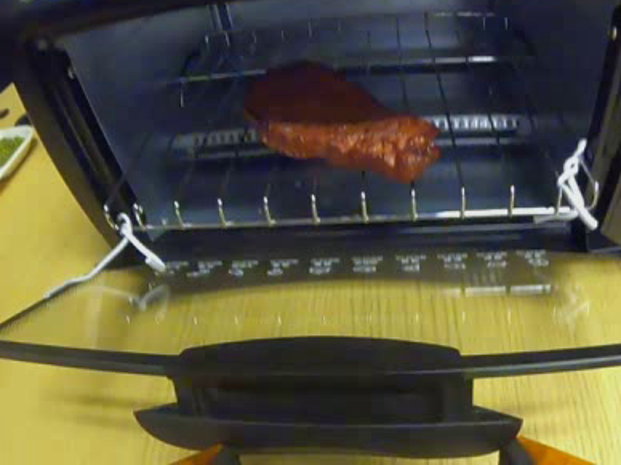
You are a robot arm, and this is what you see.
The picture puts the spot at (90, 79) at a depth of 21.9 centimeters.
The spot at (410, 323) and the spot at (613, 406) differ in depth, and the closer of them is the spot at (613, 406).
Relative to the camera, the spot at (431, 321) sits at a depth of 25.4 centimeters.
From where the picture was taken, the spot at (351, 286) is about 28.0 centimeters away.
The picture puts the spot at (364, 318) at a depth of 26.3 centimeters.
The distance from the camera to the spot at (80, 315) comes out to 29.6 centimeters.
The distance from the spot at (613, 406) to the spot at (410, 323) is 11.2 centimeters.
